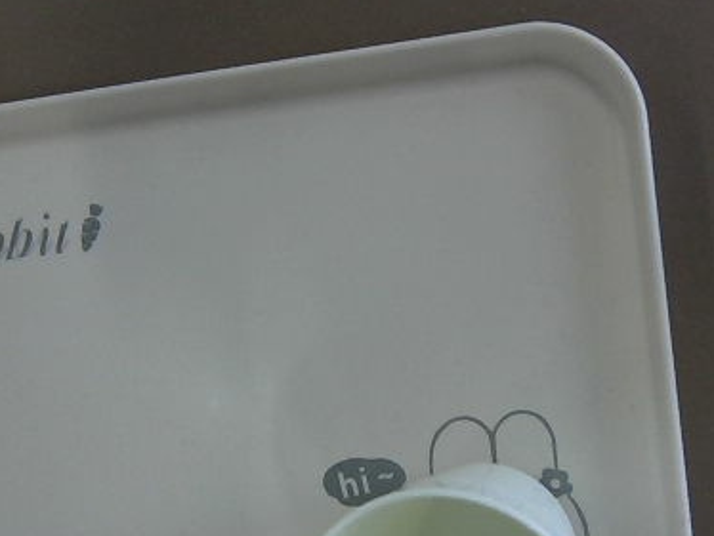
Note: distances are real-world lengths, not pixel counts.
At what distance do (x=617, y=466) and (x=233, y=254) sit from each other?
147 mm

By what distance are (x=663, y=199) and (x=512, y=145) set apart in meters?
0.051

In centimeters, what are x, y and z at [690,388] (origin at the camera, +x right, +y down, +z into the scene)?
(10.5, 3.8, 26.9)

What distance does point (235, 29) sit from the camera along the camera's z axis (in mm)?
315

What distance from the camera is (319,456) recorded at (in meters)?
0.301

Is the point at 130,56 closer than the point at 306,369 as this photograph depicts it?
No

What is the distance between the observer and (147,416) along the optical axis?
31.9cm

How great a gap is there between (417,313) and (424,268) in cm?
1.5

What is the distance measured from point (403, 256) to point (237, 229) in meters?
0.060

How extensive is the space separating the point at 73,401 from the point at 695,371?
21.6 centimetres

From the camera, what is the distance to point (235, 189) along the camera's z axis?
312 mm

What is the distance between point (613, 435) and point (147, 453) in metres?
0.161

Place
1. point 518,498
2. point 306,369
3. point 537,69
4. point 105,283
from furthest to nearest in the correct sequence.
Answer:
point 105,283 → point 306,369 → point 537,69 → point 518,498

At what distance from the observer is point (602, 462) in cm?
27.4

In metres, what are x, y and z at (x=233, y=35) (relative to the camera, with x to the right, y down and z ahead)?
(-0.042, -0.081, 0.315)

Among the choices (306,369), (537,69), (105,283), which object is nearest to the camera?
(537,69)

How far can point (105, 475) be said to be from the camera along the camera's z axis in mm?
323

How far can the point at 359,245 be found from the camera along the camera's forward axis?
299mm

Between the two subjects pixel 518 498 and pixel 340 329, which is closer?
pixel 518 498

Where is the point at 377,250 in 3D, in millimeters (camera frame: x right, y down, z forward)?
(7, -6, 297)

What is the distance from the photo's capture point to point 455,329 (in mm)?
289

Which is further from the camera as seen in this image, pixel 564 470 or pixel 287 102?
pixel 287 102

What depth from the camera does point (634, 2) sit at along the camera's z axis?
0.276 metres
